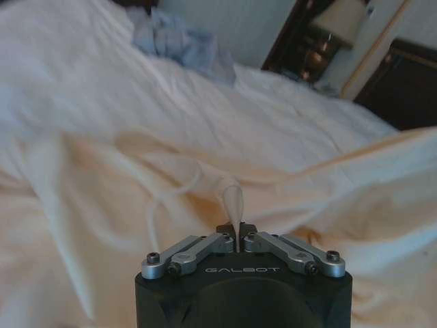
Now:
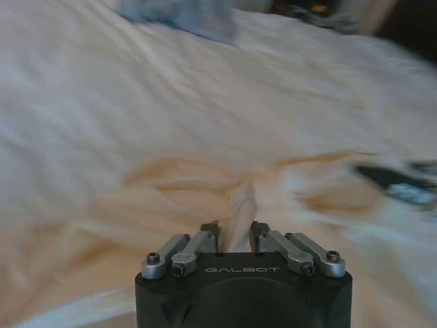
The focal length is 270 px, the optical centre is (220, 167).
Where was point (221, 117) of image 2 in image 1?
[220, 138]
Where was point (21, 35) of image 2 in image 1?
[45, 41]
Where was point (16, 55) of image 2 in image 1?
[38, 54]
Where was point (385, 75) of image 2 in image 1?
[365, 132]
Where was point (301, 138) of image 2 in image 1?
[292, 168]
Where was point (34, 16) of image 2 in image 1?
[58, 30]
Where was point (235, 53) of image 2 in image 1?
[234, 93]
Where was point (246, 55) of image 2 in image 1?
[243, 96]
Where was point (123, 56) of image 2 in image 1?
[135, 74]
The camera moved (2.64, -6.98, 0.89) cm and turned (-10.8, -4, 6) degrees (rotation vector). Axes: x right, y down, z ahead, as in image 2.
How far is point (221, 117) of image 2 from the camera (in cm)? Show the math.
In image 1: (220, 138)
Lens distortion: small
Corrected for the turn = (220, 138) rotated by (10.8, 4, -6) degrees = (233, 84)
Parallax in y = 84 - 117 = -33 px
Pixels from centre = 84 - 167 = -83 px
Depth = (focal length · move down - pixels from centre · move ahead) / parallax = (270 · (-6.98) - (-83) · 0.89) / (-33) = (-1884.6 - (-73.87)) / (-33) = -1810.73 / (-33) = 54.9 cm
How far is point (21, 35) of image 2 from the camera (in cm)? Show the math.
In image 1: (45, 41)
Lens distortion: small
Corrected for the turn = (45, 41) rotated by (10.8, 4, -6) degrees = (39, 0)
Parallax in y = 0 - 35 = -35 px
Pixels from centre = 0 - 167 = -167 px
Depth = (focal length · move down - pixels from centre · move ahead) / parallax = (270 · (-6.98) - (-167) · 0.89) / (-35) = (-1884.6 - (-148.63)) / (-35) = -1735.97 / (-35) = 49.6 cm
